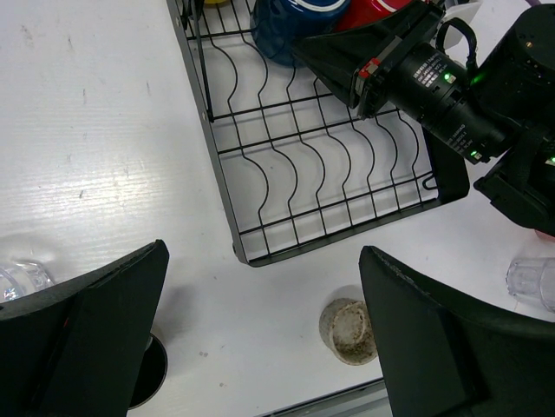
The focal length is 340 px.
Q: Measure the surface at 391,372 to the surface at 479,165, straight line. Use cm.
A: Around 48.2 centimeters
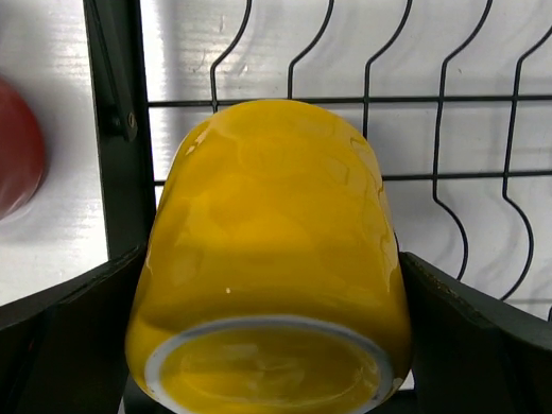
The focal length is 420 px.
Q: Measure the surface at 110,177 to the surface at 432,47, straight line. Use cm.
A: Around 16.7 centimeters
